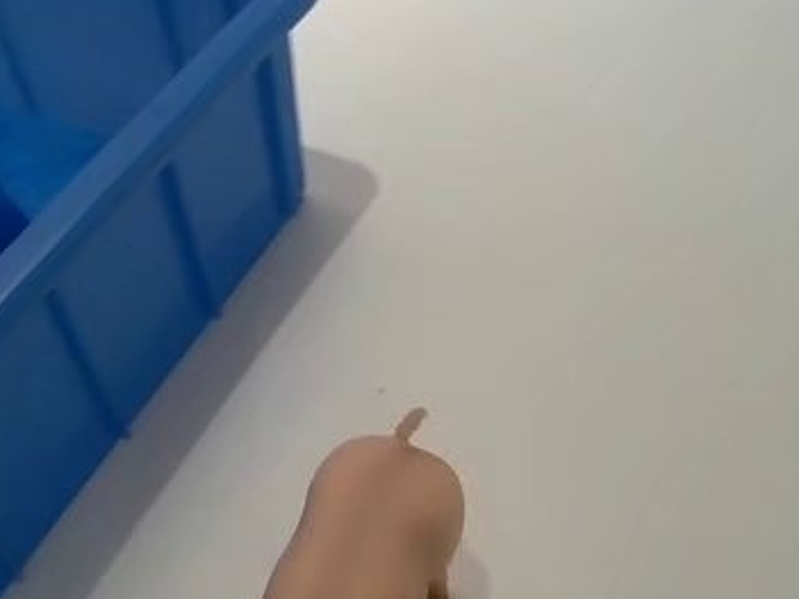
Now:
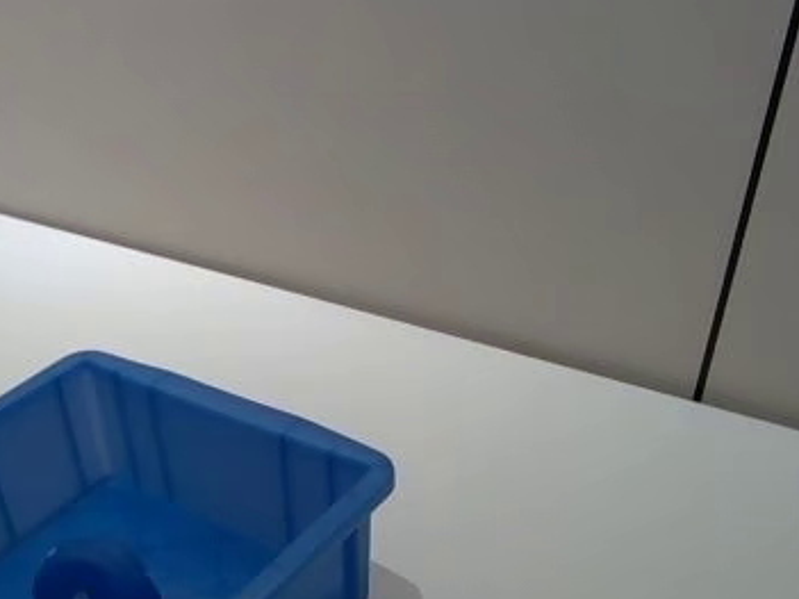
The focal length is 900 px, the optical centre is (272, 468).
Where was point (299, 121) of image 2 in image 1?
out of view
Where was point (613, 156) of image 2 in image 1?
out of view
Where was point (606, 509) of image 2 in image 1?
[608, 41]
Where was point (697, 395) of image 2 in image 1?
out of view
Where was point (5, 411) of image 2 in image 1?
out of view
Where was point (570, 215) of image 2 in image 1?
out of view
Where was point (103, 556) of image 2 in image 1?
out of view
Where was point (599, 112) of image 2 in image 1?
out of view
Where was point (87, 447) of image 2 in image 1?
out of view
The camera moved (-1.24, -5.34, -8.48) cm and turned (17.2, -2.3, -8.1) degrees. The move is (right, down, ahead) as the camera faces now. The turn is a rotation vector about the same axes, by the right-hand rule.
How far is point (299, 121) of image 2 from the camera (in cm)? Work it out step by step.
In image 1: out of view, so can't triangulate
Depth by eye: about 56.3 cm
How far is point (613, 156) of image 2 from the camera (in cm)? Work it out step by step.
In image 1: out of view, so can't triangulate
Depth by eye: about 45.8 cm
